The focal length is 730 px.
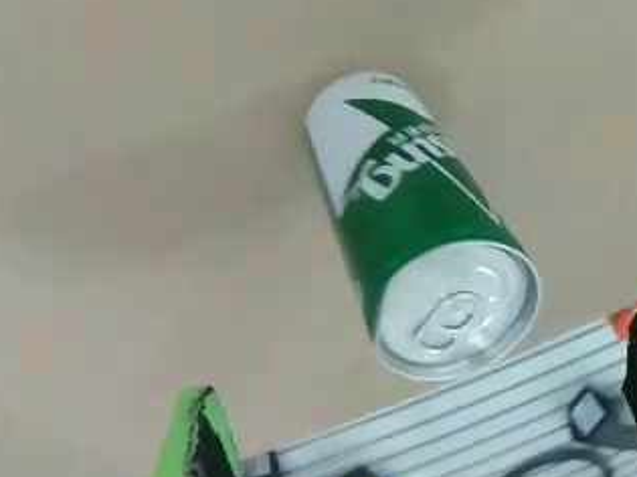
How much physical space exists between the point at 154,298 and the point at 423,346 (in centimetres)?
17.9

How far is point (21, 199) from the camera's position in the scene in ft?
1.012

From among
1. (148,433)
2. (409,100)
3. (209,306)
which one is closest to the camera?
(409,100)

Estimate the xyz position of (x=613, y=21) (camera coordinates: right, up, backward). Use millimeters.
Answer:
(135, 99, -307)

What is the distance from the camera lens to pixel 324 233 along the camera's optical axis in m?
0.345

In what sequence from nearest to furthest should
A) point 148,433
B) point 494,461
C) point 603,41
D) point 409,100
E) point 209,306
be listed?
point 409,100
point 603,41
point 209,306
point 148,433
point 494,461

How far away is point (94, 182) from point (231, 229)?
0.217ft

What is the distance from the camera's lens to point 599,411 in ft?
2.116

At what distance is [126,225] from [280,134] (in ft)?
0.267

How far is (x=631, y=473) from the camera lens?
76.6cm

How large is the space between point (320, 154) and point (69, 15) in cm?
11.4

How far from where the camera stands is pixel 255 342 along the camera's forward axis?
1.234ft

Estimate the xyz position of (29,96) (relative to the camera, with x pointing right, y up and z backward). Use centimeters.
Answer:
(-12.0, 5.6, -28.3)

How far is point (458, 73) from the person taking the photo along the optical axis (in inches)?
12.20

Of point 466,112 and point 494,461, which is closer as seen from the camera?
point 466,112

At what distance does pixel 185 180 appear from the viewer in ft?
1.041

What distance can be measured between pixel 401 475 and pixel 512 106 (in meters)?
0.467

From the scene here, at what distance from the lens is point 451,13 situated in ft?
0.962

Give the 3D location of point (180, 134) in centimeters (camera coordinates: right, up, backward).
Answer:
(-5.9, 4.3, -30.5)

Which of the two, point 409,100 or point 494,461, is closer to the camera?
point 409,100

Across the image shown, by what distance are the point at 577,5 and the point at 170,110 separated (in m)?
0.184

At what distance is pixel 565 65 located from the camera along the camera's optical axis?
316 mm

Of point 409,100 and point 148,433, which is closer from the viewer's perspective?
point 409,100
